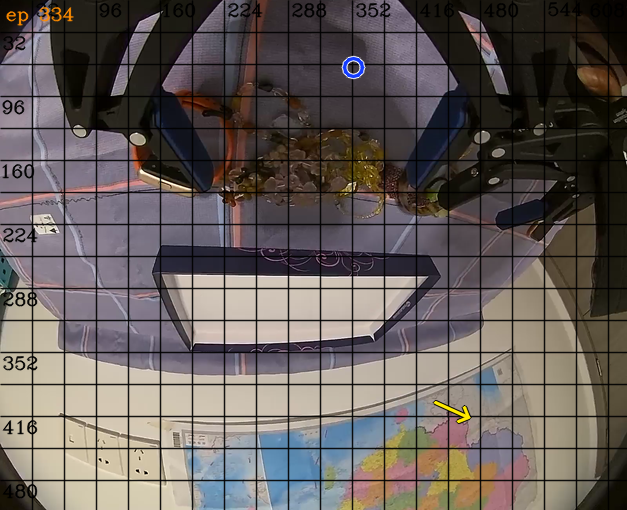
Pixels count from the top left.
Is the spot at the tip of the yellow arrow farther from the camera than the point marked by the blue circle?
yes
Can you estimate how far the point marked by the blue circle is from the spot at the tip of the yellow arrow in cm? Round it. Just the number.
68
